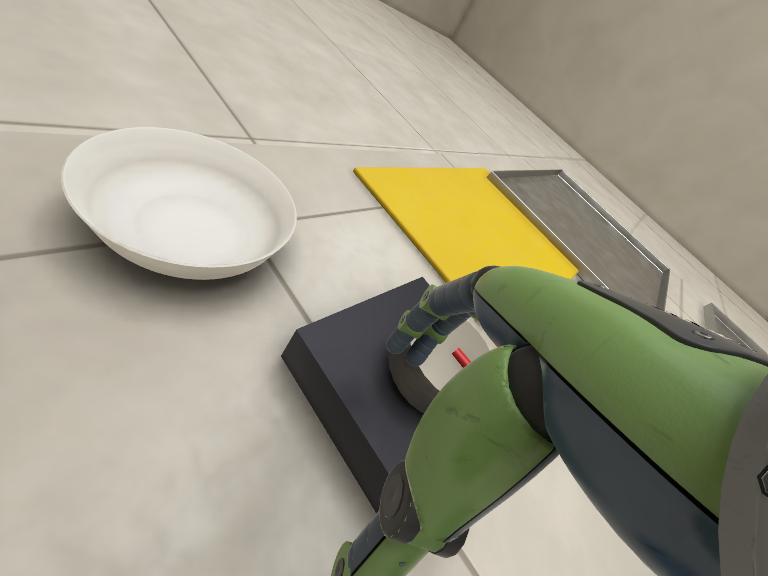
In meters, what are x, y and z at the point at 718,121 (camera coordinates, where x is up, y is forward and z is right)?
(1.060, 2.035, 2.130)

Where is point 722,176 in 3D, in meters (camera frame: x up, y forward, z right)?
(0.728, 2.086, 2.210)

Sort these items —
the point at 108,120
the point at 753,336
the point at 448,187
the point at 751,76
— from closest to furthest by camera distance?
the point at 108,120
the point at 448,187
the point at 753,336
the point at 751,76

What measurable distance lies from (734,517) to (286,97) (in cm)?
87.6

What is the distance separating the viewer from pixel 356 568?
10.4 centimetres

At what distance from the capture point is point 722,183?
209.4cm

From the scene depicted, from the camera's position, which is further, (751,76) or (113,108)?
(751,76)

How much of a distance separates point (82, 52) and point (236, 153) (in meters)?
0.400

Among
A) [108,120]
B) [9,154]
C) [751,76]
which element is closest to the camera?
[9,154]

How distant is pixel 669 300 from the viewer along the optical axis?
3.442ft

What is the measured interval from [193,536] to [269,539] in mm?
47

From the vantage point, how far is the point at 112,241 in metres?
0.227

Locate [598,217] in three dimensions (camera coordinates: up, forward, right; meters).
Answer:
(0.275, 1.248, 0.838)

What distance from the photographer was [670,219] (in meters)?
2.307

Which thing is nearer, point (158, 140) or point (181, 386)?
point (181, 386)

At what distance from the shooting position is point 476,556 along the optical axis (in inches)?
10.76

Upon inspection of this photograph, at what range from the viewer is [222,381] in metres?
0.259

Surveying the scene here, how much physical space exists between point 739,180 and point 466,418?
3.074 m

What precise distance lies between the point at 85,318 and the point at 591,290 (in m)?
0.319

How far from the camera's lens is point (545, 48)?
2.524 metres

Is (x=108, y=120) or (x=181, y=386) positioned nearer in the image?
(x=181, y=386)

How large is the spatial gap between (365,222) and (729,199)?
111.77 inches

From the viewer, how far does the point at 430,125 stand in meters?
1.129
